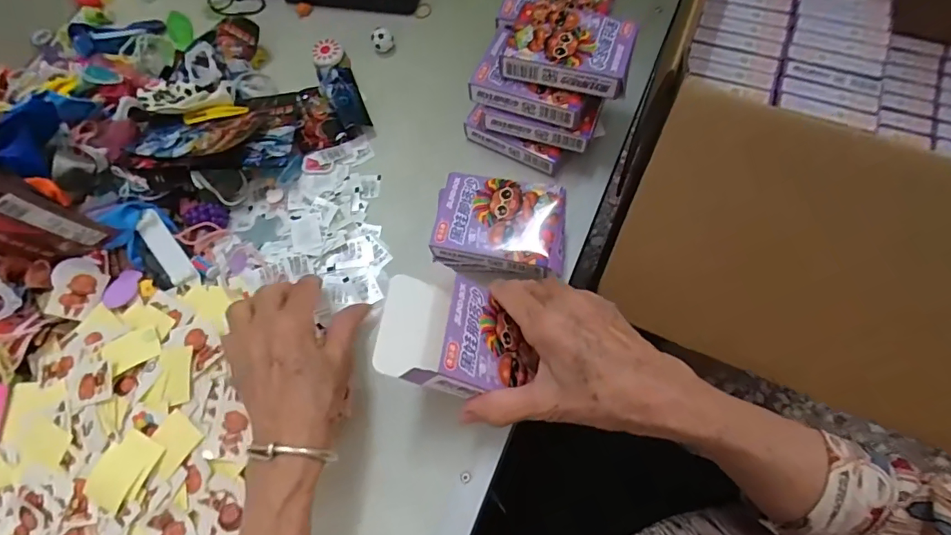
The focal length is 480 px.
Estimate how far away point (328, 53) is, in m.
0.47
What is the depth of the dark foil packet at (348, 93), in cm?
45.8
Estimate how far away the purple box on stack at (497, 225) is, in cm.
36.3
